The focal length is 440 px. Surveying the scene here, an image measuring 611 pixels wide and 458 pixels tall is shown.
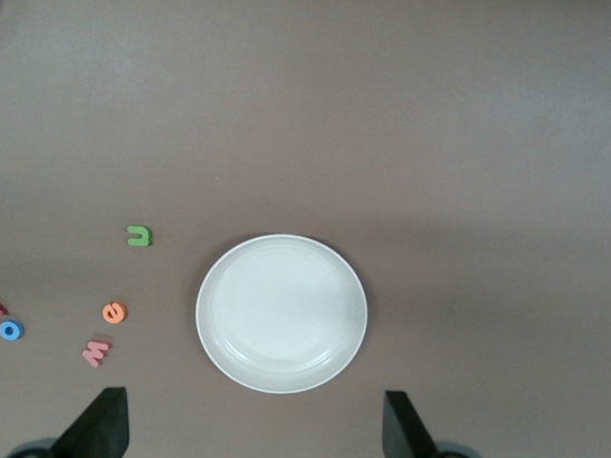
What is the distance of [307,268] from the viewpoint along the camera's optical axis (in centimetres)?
50.5

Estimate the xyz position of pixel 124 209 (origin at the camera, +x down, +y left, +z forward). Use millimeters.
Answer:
(-22, 208, 491)

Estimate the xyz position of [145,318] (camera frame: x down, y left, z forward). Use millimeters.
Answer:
(110, 196, 520)

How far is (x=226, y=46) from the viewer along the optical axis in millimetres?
459

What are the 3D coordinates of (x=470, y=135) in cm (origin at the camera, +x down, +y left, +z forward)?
(-10.3, -18.1, 48.8)

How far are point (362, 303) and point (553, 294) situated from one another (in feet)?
0.77

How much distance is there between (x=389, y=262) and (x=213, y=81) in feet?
0.93

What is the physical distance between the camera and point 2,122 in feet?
1.53

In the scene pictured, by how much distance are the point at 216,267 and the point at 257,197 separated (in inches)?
3.64

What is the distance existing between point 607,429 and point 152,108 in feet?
2.28

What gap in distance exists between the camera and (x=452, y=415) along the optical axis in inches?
22.14

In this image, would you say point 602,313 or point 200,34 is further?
point 602,313

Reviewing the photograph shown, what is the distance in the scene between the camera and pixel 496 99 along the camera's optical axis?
0.48 m

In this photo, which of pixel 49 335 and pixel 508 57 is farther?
pixel 49 335

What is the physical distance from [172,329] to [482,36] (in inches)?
18.96

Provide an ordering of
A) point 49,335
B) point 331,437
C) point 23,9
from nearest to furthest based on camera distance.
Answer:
point 23,9
point 49,335
point 331,437

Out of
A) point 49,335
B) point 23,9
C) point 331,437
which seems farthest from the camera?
point 331,437

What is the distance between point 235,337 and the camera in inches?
20.58

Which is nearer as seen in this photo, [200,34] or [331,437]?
[200,34]

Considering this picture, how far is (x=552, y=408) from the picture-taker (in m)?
0.56

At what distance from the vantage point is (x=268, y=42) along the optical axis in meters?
0.46

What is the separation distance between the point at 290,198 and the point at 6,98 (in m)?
0.33

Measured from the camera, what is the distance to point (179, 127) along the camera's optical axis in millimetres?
475
